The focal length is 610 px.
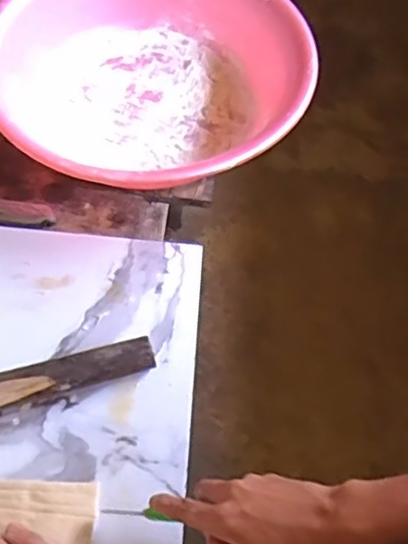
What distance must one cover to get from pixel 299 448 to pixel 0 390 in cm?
104.3

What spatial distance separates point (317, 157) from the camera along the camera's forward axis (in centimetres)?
193.4

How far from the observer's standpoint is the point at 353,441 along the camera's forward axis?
4.991 ft

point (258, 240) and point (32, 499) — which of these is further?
point (258, 240)

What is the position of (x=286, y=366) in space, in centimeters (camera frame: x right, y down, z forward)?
(20.5, 23.3, 160.2)

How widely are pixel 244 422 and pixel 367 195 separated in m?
0.82

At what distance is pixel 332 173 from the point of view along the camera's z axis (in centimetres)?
192.1

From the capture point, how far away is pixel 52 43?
3.031 ft

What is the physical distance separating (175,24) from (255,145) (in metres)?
0.35

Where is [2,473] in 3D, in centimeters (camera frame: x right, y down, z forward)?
(-19.6, 19.4, 60.0)

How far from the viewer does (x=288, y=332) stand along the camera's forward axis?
1666mm

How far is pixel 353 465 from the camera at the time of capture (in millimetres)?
1502

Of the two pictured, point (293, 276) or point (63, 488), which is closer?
point (63, 488)

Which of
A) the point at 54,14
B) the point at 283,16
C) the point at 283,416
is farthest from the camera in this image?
the point at 283,416

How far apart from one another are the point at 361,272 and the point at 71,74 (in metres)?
1.19

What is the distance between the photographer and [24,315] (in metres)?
0.68

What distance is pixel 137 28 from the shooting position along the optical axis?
0.91m

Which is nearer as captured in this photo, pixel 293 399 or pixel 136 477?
pixel 136 477

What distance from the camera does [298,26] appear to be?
780mm

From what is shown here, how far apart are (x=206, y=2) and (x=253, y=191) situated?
0.96 meters

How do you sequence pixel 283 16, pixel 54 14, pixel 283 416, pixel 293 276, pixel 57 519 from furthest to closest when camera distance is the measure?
pixel 293 276 > pixel 283 416 > pixel 54 14 > pixel 283 16 > pixel 57 519

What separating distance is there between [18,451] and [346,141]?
163.3 cm

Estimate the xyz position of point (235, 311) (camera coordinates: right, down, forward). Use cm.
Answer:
(8.3, 10.3, 166.3)
